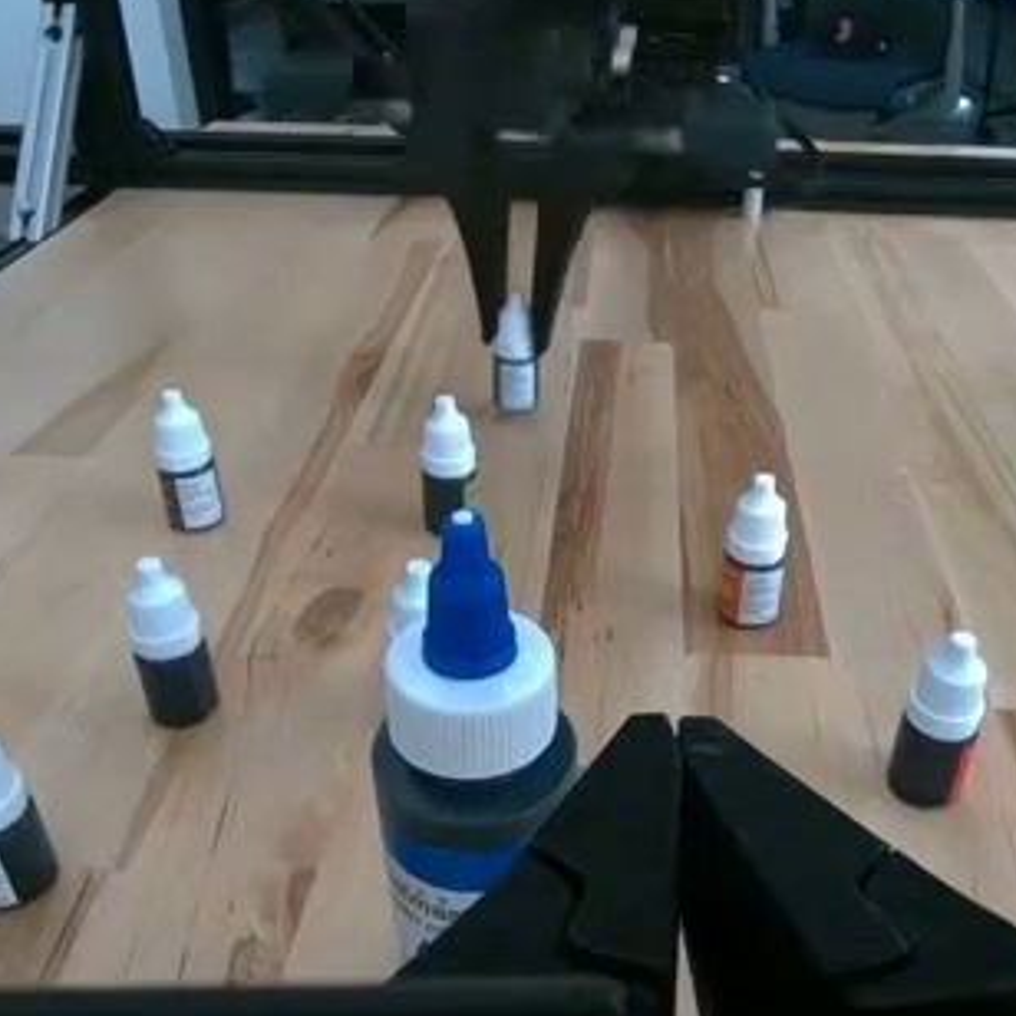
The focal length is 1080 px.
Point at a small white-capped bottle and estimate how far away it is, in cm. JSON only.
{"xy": [757, 539], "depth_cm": 31.7}
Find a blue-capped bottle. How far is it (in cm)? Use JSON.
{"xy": [473, 740], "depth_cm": 16.5}
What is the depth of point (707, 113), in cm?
36.1
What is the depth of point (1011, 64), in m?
2.892
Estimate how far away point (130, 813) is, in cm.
26.8
